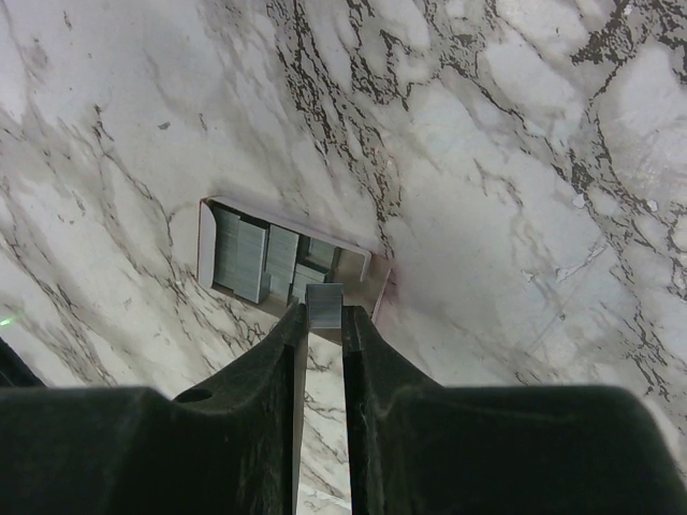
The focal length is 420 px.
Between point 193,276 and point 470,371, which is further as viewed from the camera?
point 193,276

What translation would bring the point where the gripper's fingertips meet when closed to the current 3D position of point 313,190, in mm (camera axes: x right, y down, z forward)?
(-4, -43, 2)

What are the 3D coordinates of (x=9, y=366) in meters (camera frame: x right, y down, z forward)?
(-0.242, 0.077, 0.301)

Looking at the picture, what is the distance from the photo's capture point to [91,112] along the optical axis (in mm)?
178

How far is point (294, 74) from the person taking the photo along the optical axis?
0.14m

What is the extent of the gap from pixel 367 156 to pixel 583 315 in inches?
3.36

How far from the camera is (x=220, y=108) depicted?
0.15m

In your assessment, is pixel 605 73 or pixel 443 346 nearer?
pixel 605 73

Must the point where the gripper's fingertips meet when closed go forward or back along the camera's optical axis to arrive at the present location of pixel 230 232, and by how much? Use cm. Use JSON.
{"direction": "forward", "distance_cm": 2.1}

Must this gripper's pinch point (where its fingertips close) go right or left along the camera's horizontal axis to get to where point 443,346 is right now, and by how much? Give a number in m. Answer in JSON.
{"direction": "right", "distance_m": 0.043}

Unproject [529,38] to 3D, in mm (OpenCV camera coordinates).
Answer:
(48, -58, 109)

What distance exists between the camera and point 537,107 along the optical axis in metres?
0.12

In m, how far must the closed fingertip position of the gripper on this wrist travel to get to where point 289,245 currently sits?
0.03

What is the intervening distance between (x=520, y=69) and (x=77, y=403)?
122 mm

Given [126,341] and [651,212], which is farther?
[126,341]

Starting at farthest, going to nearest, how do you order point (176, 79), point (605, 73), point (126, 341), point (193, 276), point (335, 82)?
point (126, 341) → point (193, 276) → point (176, 79) → point (335, 82) → point (605, 73)

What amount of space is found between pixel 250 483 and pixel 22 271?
0.27 metres

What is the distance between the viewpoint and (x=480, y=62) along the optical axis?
0.379 ft

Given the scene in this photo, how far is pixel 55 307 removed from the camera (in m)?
0.25

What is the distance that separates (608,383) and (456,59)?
0.12 metres

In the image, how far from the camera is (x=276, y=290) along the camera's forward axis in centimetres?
17.5

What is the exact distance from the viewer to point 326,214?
15.3cm

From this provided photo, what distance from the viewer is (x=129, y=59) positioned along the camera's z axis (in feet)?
0.53

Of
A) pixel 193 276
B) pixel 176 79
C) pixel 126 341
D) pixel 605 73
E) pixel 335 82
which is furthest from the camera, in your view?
pixel 126 341

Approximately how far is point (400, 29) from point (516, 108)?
40 millimetres

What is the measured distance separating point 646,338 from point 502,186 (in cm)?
6.4

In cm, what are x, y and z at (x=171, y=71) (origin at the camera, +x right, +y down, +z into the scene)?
(-6.4, -7.0, 15.5)
